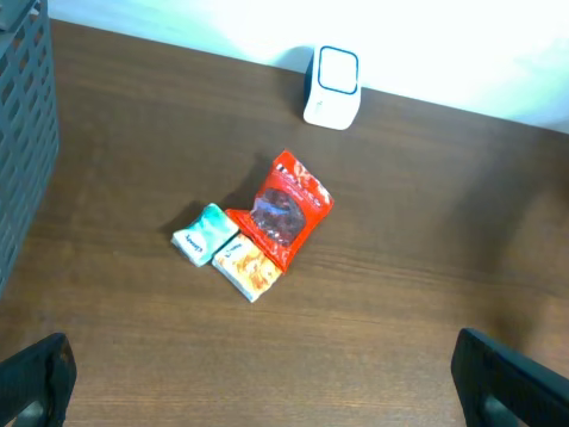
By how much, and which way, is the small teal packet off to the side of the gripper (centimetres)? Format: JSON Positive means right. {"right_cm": -8.1}
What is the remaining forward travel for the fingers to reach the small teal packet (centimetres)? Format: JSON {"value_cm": 35.4}
